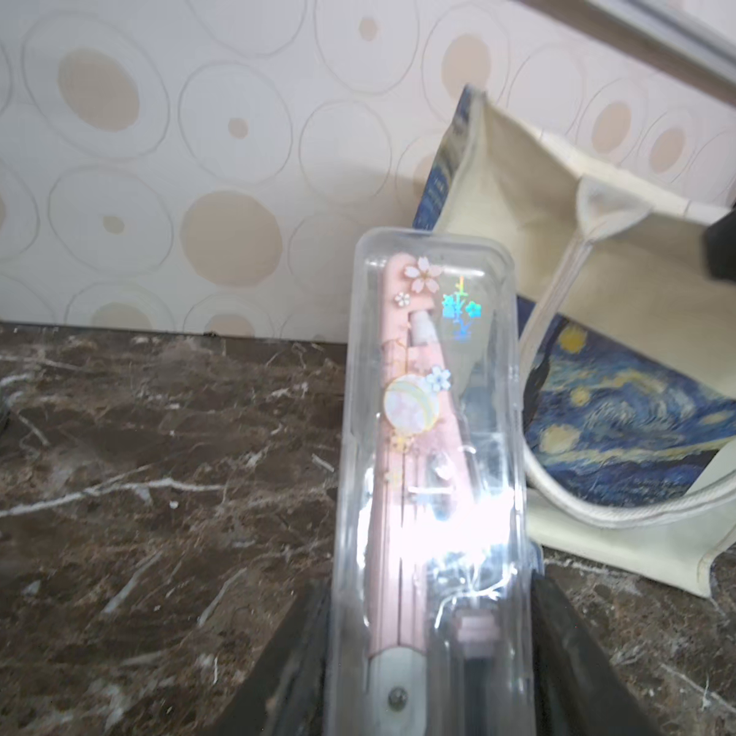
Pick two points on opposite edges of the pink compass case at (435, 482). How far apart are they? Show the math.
Physical size ≈ 4.2 cm
Edge pixels: (340, 482), (523, 482)
Apparent size = 523 - 340 = 183 px
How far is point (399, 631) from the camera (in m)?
0.08
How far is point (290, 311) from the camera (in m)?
0.54
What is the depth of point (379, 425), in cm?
9.6
